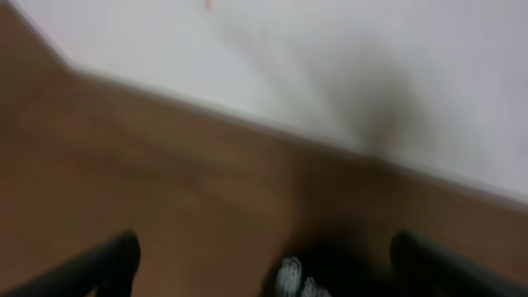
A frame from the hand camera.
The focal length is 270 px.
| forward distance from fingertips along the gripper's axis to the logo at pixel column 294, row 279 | 111mm |
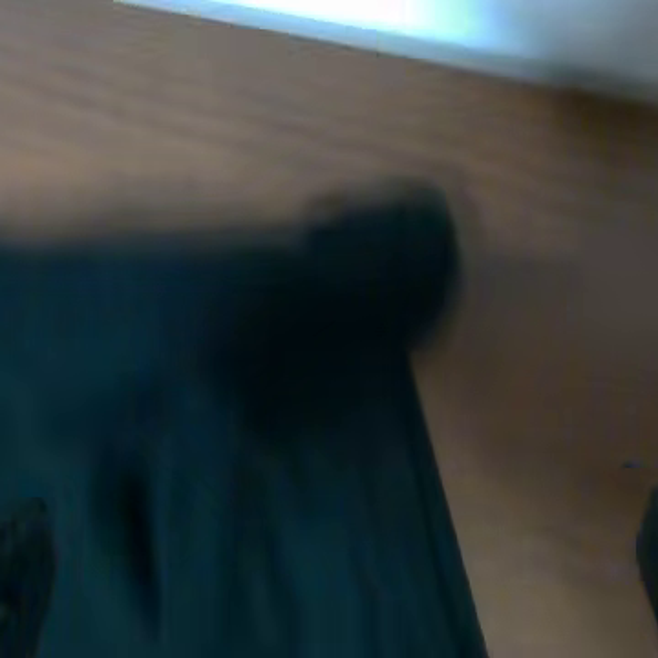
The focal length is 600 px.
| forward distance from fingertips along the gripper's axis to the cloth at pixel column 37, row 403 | 81mm |
